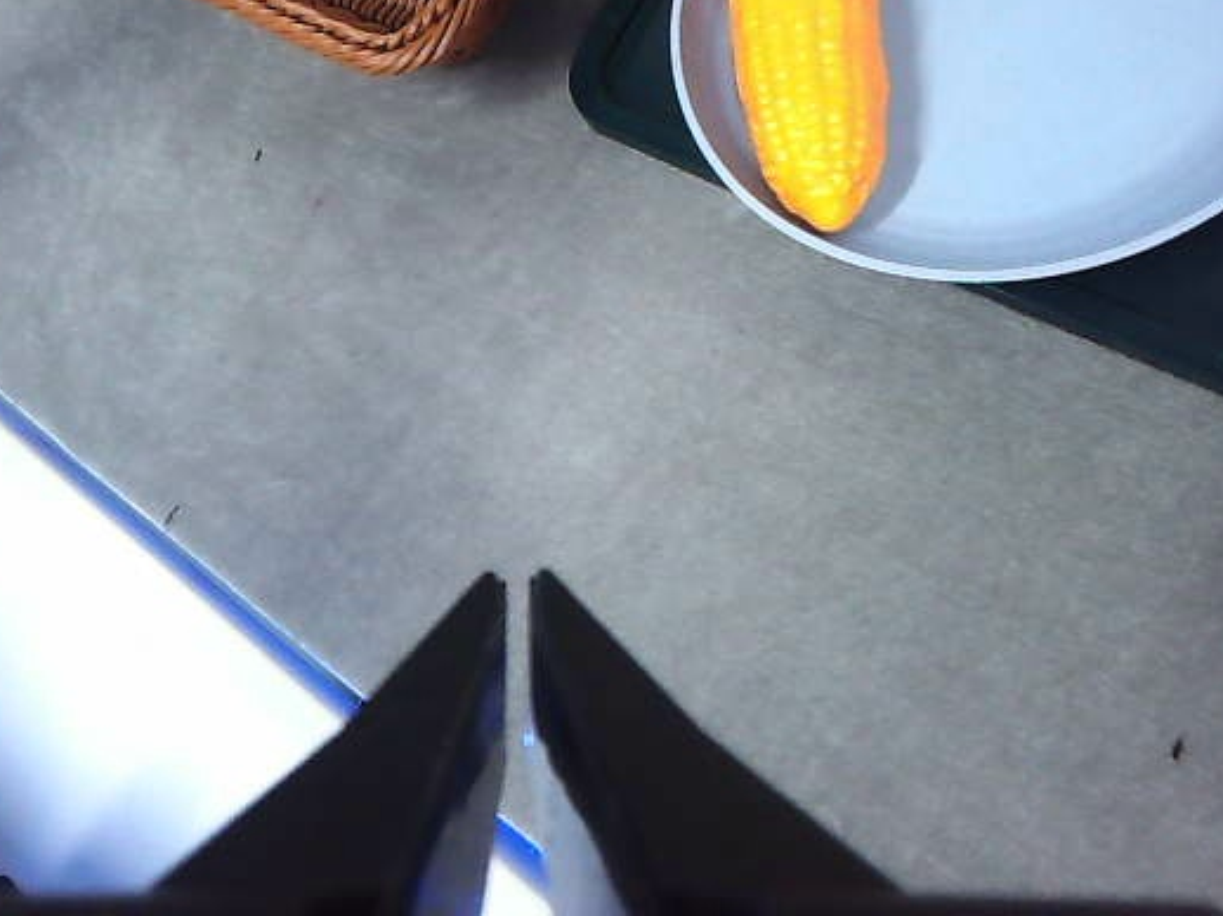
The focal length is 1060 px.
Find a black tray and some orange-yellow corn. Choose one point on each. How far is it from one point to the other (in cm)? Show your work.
Black tray: pixel (1172, 303), depth ≈ 30.4 cm
Orange-yellow corn: pixel (806, 24), depth ≈ 32.7 cm
Difference in the image plane ≈ 13.0 cm
Depth difference = 32.7 - 30.4 = 2.3 cm
Straight-line distance = √(difference in the image plane² + depth difference²) = √(13.0² + 2.3²) = 13.2 cm
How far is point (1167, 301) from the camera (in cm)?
30.4
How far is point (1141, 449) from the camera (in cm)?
29.8
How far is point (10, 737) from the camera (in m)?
0.420
